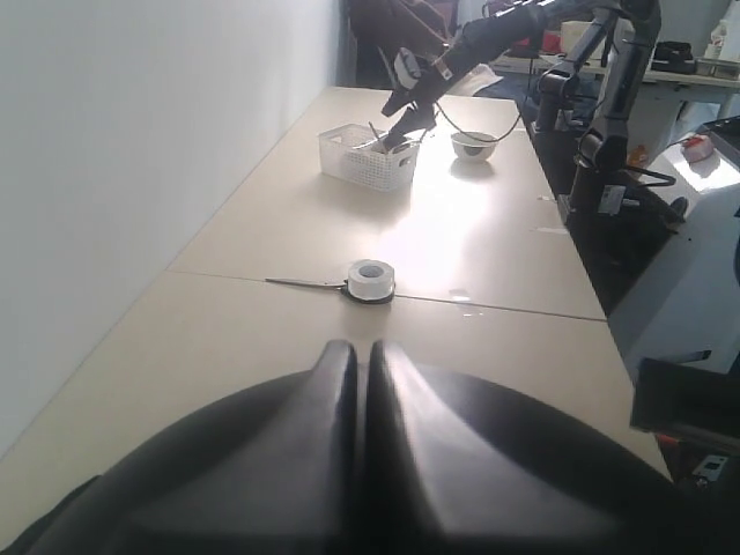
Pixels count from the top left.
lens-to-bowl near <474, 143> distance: 1241 mm.
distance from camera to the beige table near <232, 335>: 645 mm.
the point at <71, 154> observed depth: 534 mm.
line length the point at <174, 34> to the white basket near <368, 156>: 429 mm.
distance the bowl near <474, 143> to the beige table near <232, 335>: 783 mm.
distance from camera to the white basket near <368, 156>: 1052 mm.
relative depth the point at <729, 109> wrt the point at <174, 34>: 1497 mm.
